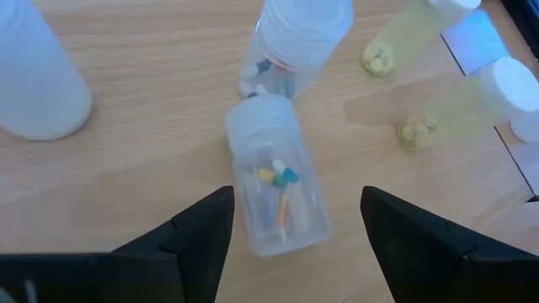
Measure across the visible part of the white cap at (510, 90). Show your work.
Physical size ≈ 2.6 cm
Edge pixels: (500, 59), (519, 116)
Size in pixels = √((519 − 500)² + (116 − 59)²) = 60 px
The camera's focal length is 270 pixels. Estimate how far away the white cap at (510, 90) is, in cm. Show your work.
Distance = focal length × physical size ÷ size in pixels = 270 × 2.6 ÷ 60 = 11.7 cm
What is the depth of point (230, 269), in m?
0.119
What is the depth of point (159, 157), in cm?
12.4
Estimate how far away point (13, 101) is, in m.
0.092
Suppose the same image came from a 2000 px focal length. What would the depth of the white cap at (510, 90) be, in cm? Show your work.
Distance = focal length × physical size ÷ size in pixels = 2000 × 2.6 ÷ 60 = 86.7 cm
